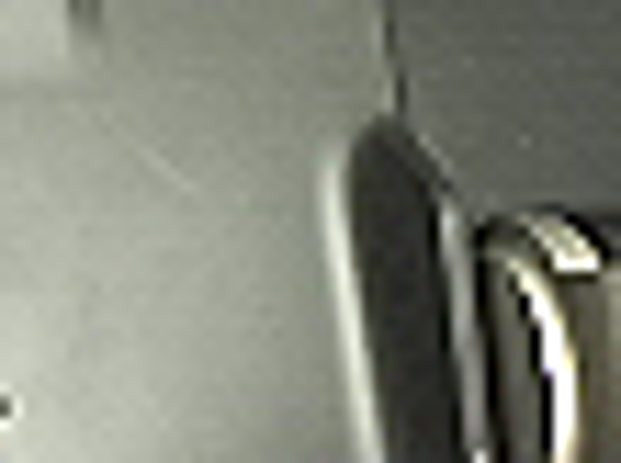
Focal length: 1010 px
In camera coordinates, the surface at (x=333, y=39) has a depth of 0.468 metres.
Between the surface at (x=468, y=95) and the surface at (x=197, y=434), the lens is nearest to the surface at (x=197, y=434).
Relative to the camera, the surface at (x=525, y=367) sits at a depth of 0.373 metres.
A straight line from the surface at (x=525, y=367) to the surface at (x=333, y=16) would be 0.190 metres long.
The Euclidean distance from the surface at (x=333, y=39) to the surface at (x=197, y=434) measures 0.188 metres.
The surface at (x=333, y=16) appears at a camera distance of 0.470 metres.
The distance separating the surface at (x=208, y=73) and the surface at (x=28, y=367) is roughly 0.149 metres.
